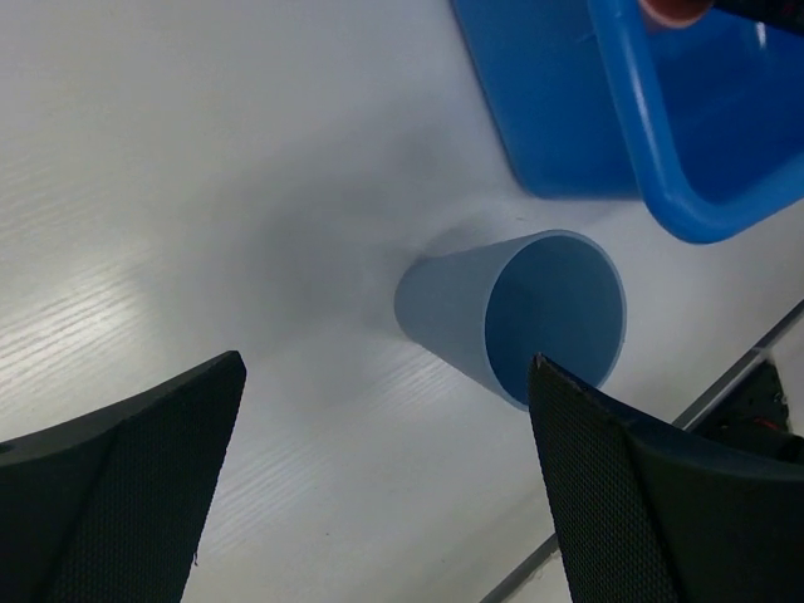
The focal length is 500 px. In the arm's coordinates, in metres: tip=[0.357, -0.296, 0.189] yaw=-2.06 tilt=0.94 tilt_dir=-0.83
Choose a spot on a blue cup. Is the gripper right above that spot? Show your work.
Blue cup: pixel (528, 320)
Where the gripper would land: (277, 327)
Error right in the image ≈ 0.139 m
Error up in the image ≈ 0.006 m
Image right, in the arm's axes = (cos(yaw), sin(yaw)) = (cos(-2.06), sin(-2.06)) = (-0.470, -0.883)
Image up, in the arm's axes = (-sin(yaw), cos(yaw)) = (0.883, -0.470)
Move = error right × image right + error up × image up = 0.139 × (-0.470, -0.883) + 0.006 × (0.883, -0.470) = (-0.060, -0.126) m
Goal = tip + move = (0.357, -0.296) + (-0.060, -0.126) = (0.297, -0.422) m
Distance to move = √((-0.060)² + (-0.126)²) = 0.140 m
Lined up (within 0.02 m)? 0.140 ≥ 0.02, so no
